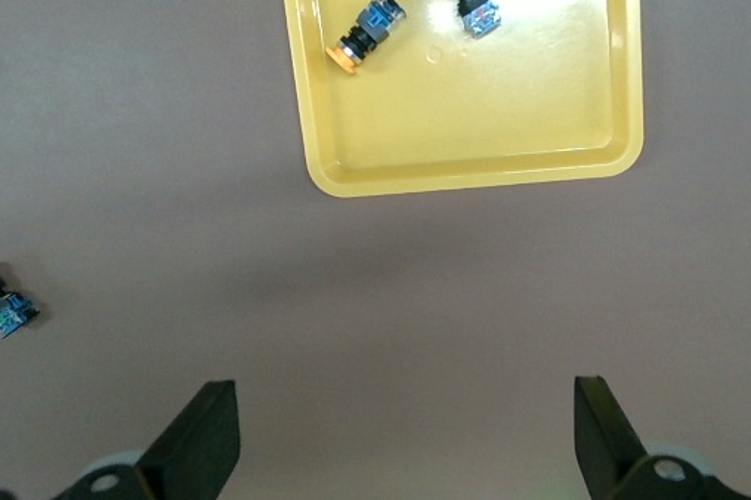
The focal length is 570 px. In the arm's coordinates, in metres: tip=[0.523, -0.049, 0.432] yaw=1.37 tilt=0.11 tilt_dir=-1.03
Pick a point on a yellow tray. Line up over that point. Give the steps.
Yellow tray: pixel (534, 102)
Going straight down, the gripper lands at: (463, 158)
Gap right in the picture ≈ 0.072 m
Gap up in the picture ≈ 0.057 m
Picture right, in the arm's axes = (cos(yaw), sin(yaw)) = (cos(1.37), sin(1.37)) = (0.199, 0.980)
Picture up, in the arm's axes = (-sin(yaw), cos(yaw)) = (-0.980, 0.199)
Move = gap right * picture right + gap up * picture up = 0.072 * (0.199, 0.980) + 0.057 * (-0.980, 0.199) = (-0.042, 0.082) m
New position = tip + move = (0.523, -0.049) + (-0.042, 0.082) = (0.481, 0.033) m
Distance to move = sqrt((-0.042)^2 + 0.082^2) = 0.092 m
Lined up already (within 0.02 m)? 0.092 >= 0.02, so no
